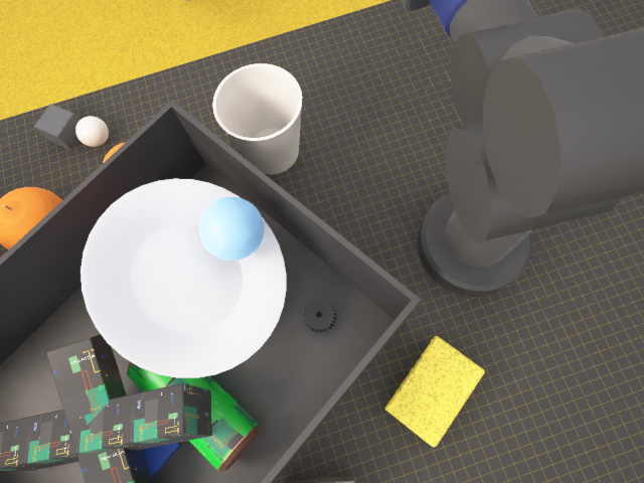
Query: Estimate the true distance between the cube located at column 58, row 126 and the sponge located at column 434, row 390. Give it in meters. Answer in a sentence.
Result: The cube located at column 58, row 126 and the sponge located at column 434, row 390 sit about 0.510 metres from each other.
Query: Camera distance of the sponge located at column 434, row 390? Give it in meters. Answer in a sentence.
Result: In camera coordinates, the sponge located at column 434, row 390 has a depth of 0.452 metres.
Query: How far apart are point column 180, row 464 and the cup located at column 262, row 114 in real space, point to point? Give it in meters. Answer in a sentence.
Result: distance from point column 180, row 464 to the cup located at column 262, row 114 is roughly 0.382 metres
